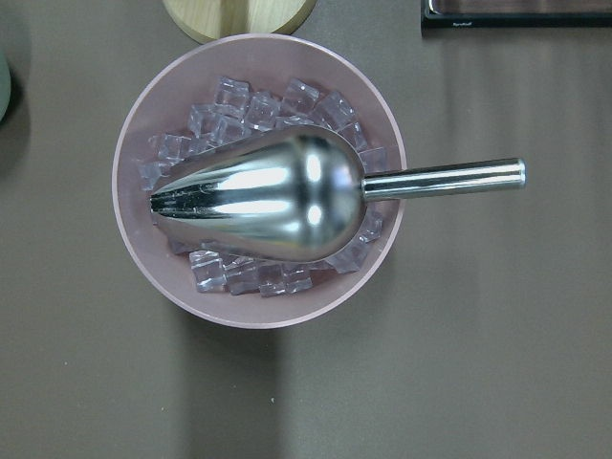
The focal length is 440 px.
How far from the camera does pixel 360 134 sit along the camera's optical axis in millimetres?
331

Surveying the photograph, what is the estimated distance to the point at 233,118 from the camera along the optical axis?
0.34 meters

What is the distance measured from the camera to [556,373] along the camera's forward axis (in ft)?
1.22

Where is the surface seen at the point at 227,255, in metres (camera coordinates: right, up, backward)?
(-0.060, -0.021, -0.330)

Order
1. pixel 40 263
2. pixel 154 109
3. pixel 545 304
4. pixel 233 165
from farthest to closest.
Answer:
pixel 40 263, pixel 545 304, pixel 154 109, pixel 233 165

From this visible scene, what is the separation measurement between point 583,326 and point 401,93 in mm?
252

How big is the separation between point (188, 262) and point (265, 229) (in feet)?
0.26

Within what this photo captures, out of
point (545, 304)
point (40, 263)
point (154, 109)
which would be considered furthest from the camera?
point (40, 263)

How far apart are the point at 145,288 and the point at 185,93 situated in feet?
0.58

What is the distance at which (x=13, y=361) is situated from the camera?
40.0cm

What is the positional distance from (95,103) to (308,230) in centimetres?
25.7

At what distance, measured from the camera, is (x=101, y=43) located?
0.41 metres

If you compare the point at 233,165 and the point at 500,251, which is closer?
the point at 233,165

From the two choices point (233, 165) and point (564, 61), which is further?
point (564, 61)

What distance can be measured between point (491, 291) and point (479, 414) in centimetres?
10.5

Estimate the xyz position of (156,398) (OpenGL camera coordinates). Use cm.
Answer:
(-13.4, -15.1, -39.2)

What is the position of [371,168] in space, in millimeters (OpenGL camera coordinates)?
(47, 43, -322)

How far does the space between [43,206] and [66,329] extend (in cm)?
11.4

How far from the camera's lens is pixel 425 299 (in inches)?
15.00

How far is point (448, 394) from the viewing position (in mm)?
377

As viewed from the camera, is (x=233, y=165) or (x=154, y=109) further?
(x=154, y=109)

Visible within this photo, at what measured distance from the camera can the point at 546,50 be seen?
15.06 inches

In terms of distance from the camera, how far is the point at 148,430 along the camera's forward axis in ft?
1.28
